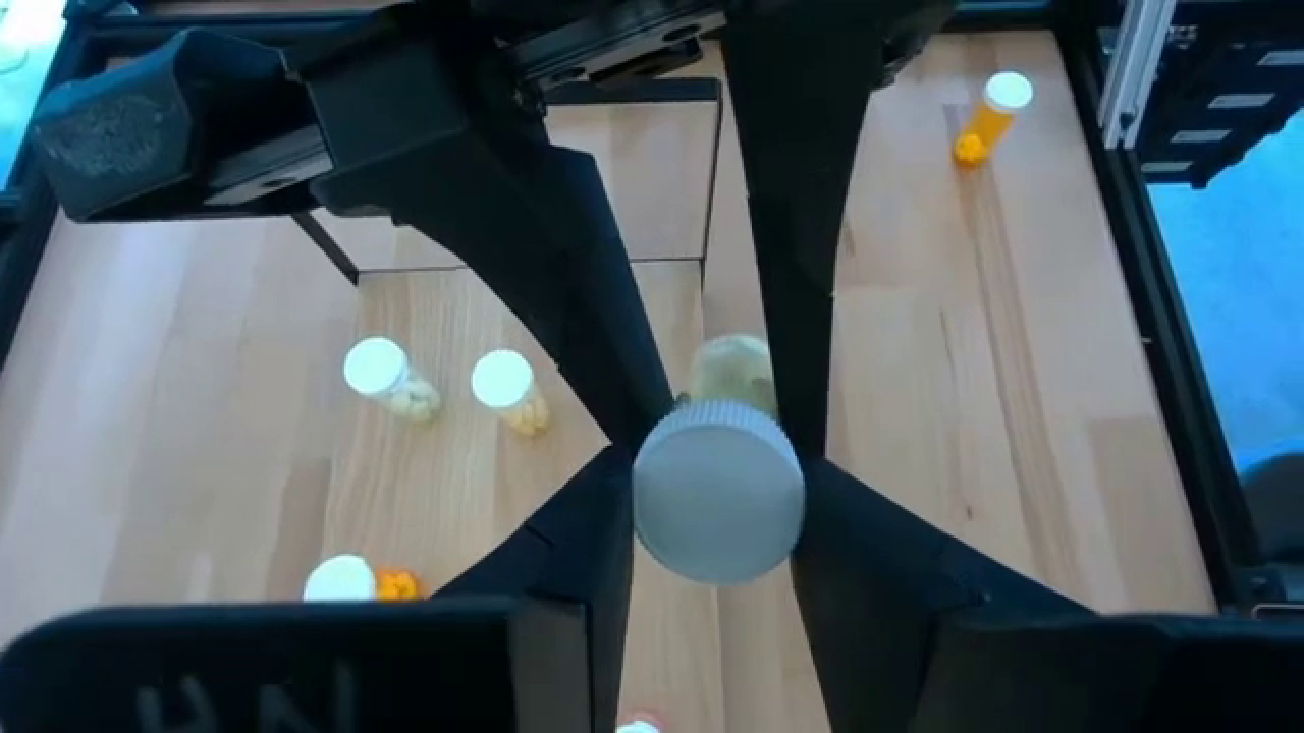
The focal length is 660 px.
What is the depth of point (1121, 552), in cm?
36.3
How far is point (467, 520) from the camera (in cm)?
33.4
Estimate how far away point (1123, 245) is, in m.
0.432
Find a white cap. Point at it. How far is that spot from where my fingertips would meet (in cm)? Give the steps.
Where the fingertips would meet: pixel (719, 487), depth ≈ 11.0 cm
White cap: pixel (653, 485), depth ≈ 9.9 cm
Forward = object depth − fingertip depth = 9.9 − 11.0 = -1.1 cm
Right of the fingertips ≈ -1.1 cm
Down from the fingertips ≈ -0.2 cm
Total distance = √(forward² + right² + down²) = √((-1.1)² + (-1.1)² + (-0.2)²) = 1.6 cm
